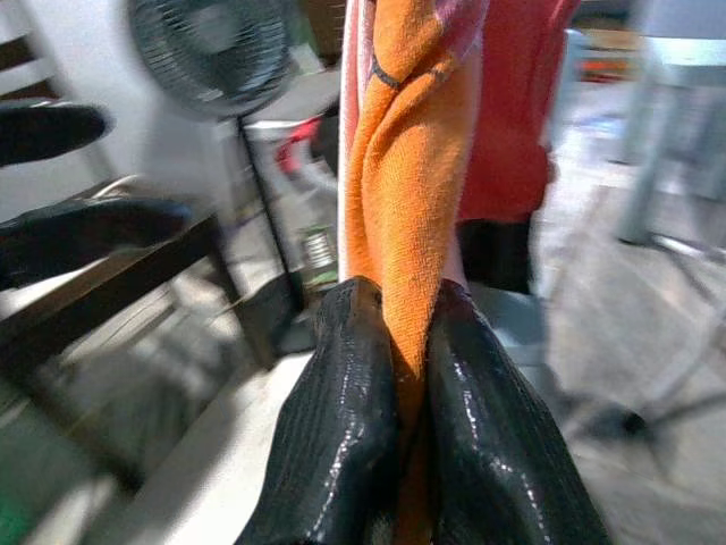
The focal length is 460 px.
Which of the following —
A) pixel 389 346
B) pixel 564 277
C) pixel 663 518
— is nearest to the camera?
pixel 389 346

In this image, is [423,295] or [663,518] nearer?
[423,295]

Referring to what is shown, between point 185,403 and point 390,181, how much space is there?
105.9 cm

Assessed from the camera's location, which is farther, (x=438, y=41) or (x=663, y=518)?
(x=663, y=518)

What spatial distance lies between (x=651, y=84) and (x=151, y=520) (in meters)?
1.340

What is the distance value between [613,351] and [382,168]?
3.417 feet

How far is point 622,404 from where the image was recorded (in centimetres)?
87.7

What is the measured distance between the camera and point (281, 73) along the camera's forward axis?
0.757 m

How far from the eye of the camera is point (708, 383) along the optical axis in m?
0.885

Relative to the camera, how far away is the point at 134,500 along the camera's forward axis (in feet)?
2.854

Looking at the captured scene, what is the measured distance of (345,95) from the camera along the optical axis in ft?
0.313

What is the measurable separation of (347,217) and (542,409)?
0.048m

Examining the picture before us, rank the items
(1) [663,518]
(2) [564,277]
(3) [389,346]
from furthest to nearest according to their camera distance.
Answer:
(2) [564,277] → (1) [663,518] → (3) [389,346]

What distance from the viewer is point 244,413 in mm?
969

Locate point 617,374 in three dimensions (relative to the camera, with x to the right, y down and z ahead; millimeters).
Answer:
(516, 214, 920)

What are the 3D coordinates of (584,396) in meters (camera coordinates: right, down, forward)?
(0.438, 0.253, 0.898)

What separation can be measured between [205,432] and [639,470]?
82.6 centimetres

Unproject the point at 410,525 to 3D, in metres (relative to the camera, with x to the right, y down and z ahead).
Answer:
(0.007, 0.039, 0.069)

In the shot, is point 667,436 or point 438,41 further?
point 667,436

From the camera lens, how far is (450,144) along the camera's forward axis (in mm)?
78

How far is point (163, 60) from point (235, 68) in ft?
0.343

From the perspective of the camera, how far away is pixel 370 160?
8.0 cm

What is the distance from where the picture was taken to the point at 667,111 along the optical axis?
0.989 meters
